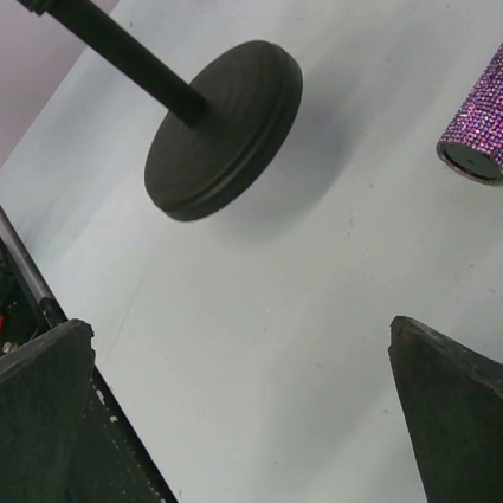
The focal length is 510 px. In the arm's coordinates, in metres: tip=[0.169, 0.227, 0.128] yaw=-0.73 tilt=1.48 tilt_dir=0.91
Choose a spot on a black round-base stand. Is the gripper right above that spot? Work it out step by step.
Black round-base stand: at (232, 109)
Spot straight below the gripper: (399, 421)
Error right in the picture ~ -0.036 m
Error up in the picture ~ 0.160 m
Picture right, in the arm's axes = (cos(yaw), sin(yaw)) = (cos(-0.73), sin(-0.73)) = (0.745, -0.667)
Picture up, in the arm's axes = (-sin(yaw), cos(yaw)) = (0.667, 0.745)
Move = error right * picture right + error up * picture up = -0.036 * (0.745, -0.667) + 0.160 * (0.667, 0.745) = (0.080, 0.143) m
Target = tip + move = (0.169, 0.227) + (0.080, 0.143) = (0.249, 0.370) m
Length of the move = sqrt(0.080**2 + 0.143**2) = 0.164 m
Lined up (within 0.02 m)? 0.164 >= 0.02, so no
